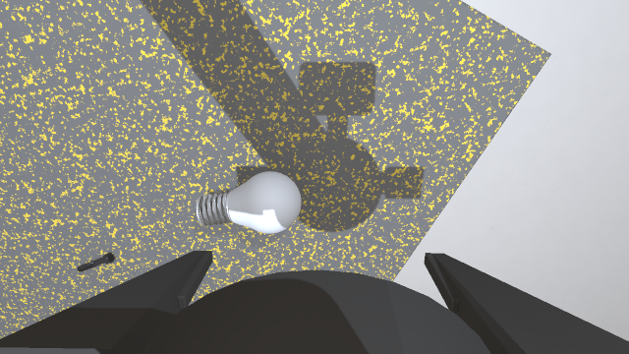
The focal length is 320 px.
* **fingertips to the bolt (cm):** 28
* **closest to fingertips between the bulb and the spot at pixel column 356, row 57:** bulb
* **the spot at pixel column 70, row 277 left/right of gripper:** left
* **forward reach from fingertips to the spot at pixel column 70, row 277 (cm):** 16
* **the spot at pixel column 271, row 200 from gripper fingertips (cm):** 12
